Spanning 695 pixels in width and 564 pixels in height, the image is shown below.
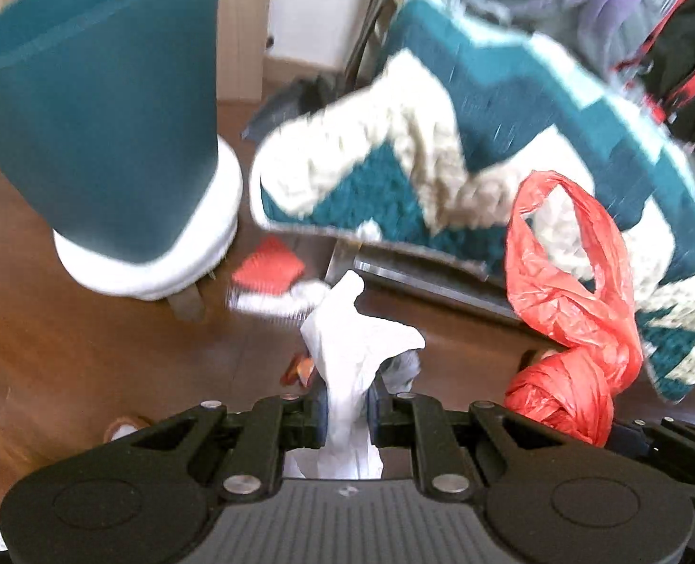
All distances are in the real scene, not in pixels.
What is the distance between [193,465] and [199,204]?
408 millimetres

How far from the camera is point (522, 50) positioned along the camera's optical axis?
0.341m

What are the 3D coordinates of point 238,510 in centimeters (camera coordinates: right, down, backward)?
(-1.9, 3.9, -5.0)

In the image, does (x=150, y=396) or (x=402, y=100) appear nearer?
(x=402, y=100)

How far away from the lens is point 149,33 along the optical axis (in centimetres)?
16.9

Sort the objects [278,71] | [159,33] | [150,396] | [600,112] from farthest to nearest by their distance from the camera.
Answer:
[278,71] > [150,396] > [600,112] > [159,33]

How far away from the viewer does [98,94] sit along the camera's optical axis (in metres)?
0.166

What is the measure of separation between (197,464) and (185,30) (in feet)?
0.944

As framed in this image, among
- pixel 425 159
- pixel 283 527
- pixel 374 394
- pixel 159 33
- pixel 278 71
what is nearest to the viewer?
pixel 283 527

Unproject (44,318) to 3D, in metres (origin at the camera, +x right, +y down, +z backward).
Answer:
(-0.539, 0.055, -0.466)

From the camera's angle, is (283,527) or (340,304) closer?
(283,527)

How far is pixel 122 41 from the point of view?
0.494 feet

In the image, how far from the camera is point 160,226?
0.352m

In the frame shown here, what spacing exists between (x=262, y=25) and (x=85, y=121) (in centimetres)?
53.8

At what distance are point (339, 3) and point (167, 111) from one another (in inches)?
21.65

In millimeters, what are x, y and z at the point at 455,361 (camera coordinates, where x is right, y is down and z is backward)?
(183, 134, -585)

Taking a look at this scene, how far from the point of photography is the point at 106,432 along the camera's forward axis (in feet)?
1.390

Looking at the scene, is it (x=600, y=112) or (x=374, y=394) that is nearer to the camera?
(x=374, y=394)

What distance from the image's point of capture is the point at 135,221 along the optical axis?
311 millimetres

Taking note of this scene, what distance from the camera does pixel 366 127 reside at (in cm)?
24.8

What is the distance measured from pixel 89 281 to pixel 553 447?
1.567 ft

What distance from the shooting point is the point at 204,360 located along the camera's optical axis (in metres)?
0.515

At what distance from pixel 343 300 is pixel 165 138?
246 mm
